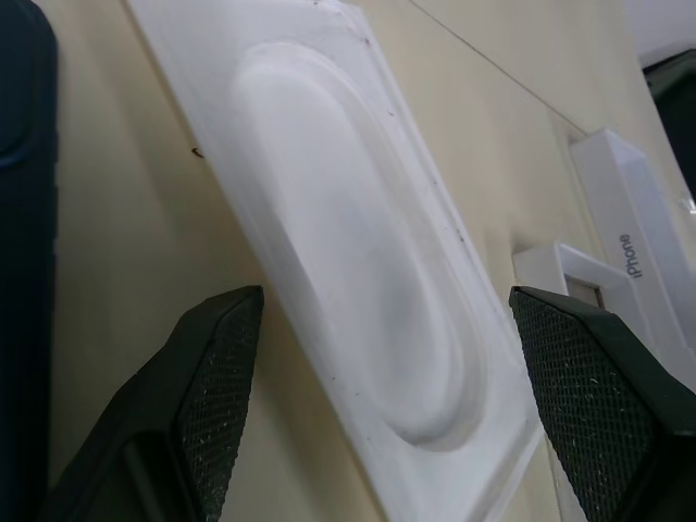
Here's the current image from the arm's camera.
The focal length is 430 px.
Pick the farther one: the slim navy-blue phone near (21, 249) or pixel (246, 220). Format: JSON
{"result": "pixel (246, 220)"}
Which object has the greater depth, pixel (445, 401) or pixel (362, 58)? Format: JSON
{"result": "pixel (362, 58)"}
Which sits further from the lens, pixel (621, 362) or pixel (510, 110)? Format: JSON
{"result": "pixel (510, 110)"}
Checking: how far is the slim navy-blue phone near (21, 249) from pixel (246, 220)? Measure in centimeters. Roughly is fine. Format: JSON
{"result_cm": 4}
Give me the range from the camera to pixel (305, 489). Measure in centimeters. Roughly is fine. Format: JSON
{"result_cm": 10}
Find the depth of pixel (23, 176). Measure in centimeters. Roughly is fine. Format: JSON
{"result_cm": 8}
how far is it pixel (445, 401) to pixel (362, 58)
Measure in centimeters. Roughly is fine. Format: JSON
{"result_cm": 13}
